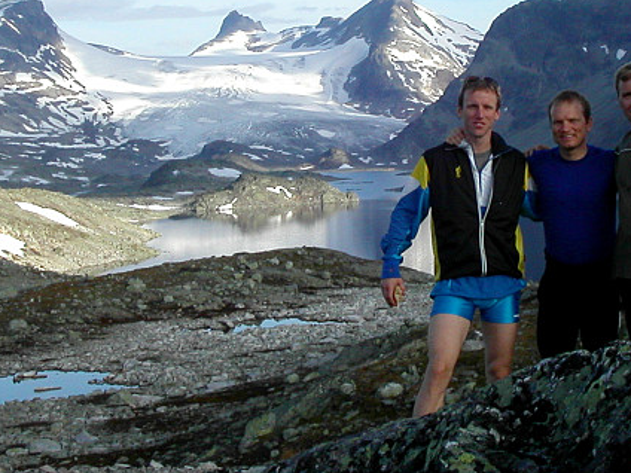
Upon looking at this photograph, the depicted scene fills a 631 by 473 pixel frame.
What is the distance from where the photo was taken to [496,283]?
8409 mm

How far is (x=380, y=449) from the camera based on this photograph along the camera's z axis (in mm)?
6880

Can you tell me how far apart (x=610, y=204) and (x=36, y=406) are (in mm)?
18788

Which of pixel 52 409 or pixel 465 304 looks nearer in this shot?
pixel 465 304

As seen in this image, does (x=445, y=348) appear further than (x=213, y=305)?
No

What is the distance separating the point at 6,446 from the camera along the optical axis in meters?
19.5

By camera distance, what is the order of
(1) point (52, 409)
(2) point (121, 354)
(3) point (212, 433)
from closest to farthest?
(3) point (212, 433), (1) point (52, 409), (2) point (121, 354)

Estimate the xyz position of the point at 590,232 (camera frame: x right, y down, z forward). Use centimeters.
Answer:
(227, -2, 820)

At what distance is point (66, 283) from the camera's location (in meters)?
45.1

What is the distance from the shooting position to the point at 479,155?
8469mm

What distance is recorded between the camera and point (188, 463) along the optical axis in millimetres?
16225

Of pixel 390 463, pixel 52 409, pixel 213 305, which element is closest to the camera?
pixel 390 463

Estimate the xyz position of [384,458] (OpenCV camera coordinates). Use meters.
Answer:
(0.47, 1.44, 6.75)

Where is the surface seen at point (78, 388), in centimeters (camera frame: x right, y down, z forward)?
(-623, 399, 2824)

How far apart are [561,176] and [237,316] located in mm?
35291

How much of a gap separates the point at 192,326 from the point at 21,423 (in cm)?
1730

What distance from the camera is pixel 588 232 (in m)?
8.20

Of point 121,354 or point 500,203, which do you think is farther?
point 121,354

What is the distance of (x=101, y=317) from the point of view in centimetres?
4145

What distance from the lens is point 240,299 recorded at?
46966mm

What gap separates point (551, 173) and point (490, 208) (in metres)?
0.61

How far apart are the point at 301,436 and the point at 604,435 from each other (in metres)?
10.7

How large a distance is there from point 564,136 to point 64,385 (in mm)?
23227
